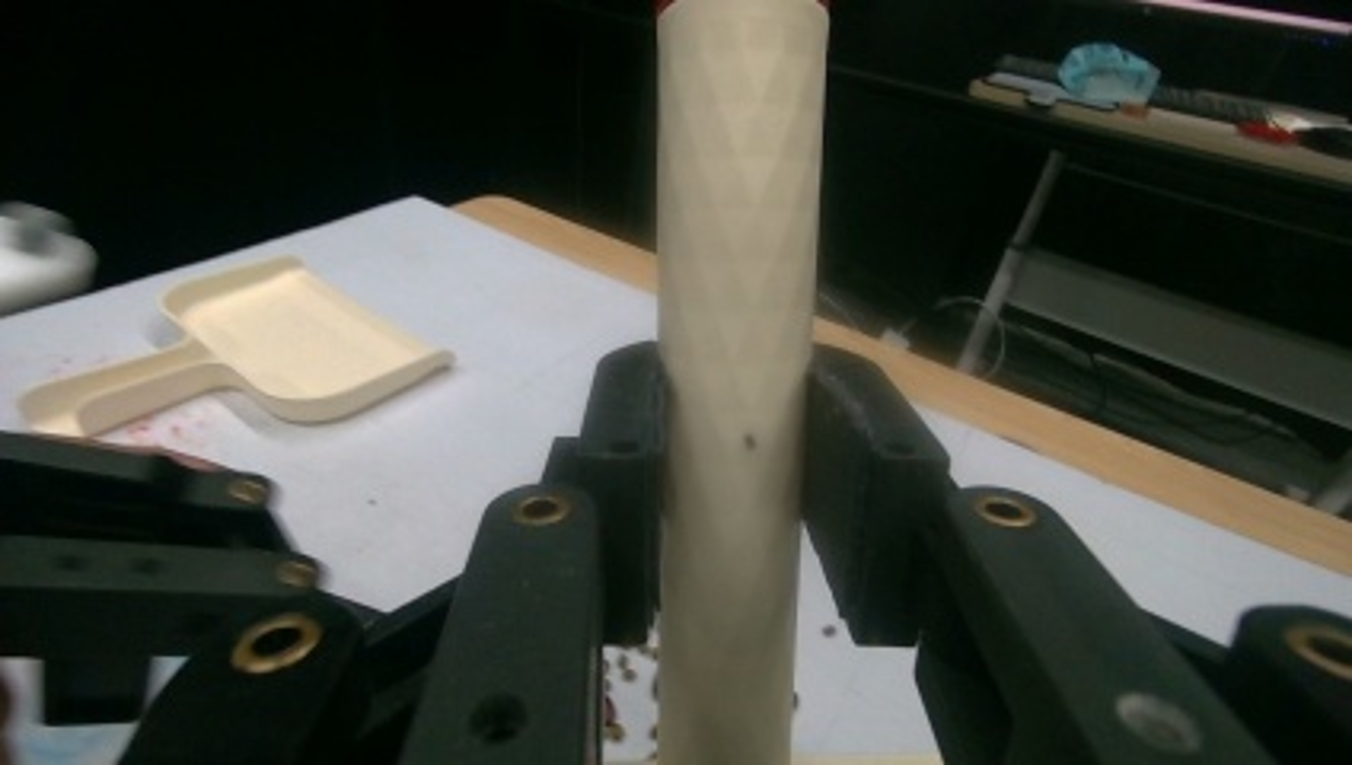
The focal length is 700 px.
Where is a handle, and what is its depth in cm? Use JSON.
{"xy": [106, 396], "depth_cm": 34.1}
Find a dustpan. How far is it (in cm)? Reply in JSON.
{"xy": [285, 342], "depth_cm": 42.7}
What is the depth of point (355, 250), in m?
0.538
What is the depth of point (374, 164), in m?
1.230
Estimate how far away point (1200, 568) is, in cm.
35.8
